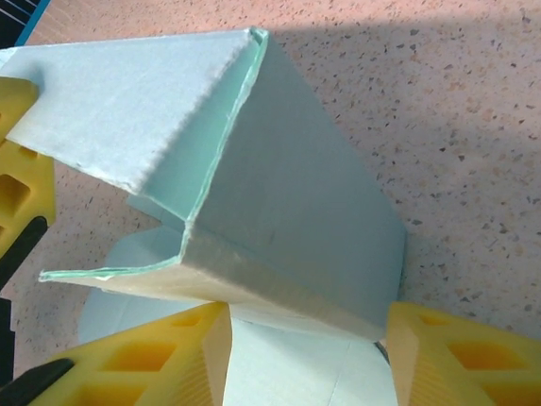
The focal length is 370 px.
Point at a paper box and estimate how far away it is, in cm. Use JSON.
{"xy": [205, 125], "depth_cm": 6.3}
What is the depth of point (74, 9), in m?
0.48
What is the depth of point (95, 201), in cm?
28.0
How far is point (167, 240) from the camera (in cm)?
22.0
